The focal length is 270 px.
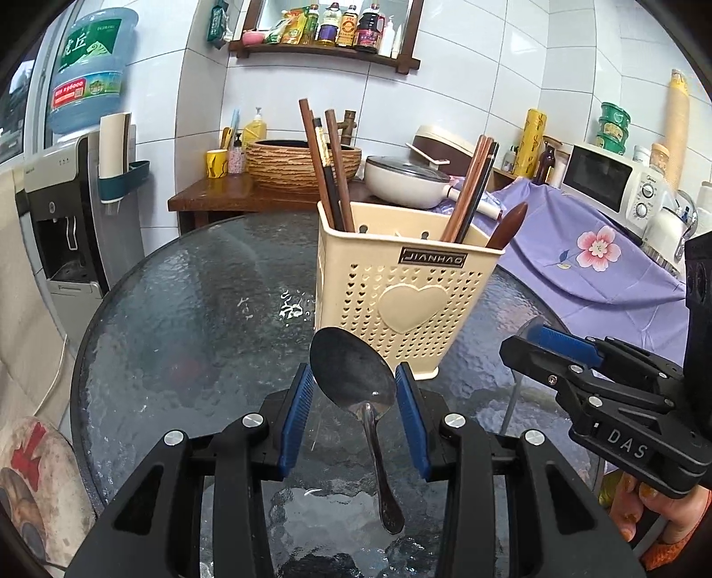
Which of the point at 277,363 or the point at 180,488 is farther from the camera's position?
the point at 277,363

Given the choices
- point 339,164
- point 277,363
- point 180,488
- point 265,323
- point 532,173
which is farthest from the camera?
point 532,173

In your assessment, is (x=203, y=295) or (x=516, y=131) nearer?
(x=203, y=295)

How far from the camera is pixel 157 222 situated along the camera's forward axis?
71.7 cm

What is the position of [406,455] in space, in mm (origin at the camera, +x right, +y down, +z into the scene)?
(43, 134, 203)

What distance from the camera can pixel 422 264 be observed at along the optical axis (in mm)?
182

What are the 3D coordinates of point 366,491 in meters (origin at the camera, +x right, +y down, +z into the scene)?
(0.008, 0.149, 0.173)

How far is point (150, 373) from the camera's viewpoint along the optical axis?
0.703ft

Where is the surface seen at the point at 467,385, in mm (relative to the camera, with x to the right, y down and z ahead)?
(126, 97, 279)

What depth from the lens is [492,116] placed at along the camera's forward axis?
0.977 meters

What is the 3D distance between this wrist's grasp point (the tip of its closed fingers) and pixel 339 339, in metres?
0.022

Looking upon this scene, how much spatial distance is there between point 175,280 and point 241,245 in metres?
0.146

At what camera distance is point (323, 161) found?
186 millimetres

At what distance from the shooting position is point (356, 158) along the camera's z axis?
0.779m

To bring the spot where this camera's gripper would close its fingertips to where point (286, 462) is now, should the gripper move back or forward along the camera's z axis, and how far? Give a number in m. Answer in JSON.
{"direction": "back", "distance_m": 0.063}

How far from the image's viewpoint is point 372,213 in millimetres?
224

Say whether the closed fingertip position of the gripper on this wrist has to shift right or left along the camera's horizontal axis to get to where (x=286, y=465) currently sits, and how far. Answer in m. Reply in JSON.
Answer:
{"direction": "left", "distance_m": 0.020}

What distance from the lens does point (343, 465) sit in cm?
19.0

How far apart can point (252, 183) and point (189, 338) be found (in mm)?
715

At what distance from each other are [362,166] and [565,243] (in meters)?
0.855

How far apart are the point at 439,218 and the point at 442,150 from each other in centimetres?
81.7

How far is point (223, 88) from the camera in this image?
78.1cm

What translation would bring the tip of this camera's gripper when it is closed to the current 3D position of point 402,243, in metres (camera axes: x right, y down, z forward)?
(0.030, -0.070, 0.038)

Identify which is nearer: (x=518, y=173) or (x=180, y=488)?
(x=180, y=488)

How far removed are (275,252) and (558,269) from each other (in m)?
0.789

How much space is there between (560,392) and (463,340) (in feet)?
0.814

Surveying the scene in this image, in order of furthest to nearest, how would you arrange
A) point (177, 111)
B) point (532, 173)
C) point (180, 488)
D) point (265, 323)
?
point (532, 173), point (177, 111), point (265, 323), point (180, 488)
